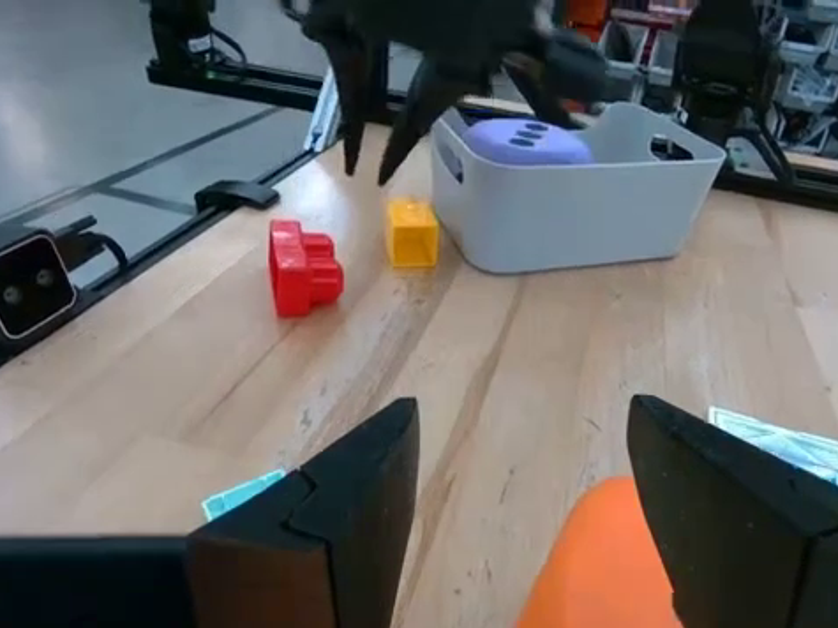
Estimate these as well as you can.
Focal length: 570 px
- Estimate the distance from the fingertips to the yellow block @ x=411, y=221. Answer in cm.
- 29 cm in a straight line.
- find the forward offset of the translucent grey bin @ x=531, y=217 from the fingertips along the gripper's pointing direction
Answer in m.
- Still 0.28 m.
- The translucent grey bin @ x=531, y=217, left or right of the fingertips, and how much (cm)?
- It's 3 cm to the right.
